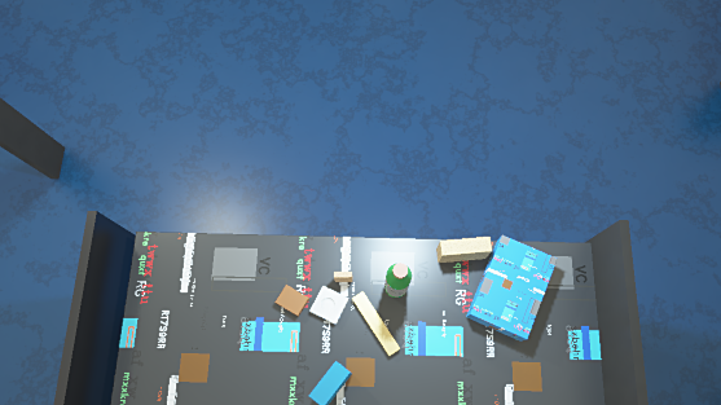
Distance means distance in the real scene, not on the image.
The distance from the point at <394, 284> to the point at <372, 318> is 14.0 centimeters.
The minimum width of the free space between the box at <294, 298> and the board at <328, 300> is 1.5 centimeters.
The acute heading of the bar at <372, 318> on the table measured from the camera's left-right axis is 57°.
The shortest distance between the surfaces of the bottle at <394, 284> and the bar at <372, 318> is 4.6 centimeters.
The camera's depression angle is 70°.
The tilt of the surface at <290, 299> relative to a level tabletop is 1°.
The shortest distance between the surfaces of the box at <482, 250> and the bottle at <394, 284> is 8.7 centimeters.
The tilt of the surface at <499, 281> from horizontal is 0°.
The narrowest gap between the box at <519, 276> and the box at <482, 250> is 1.0 centimeters.
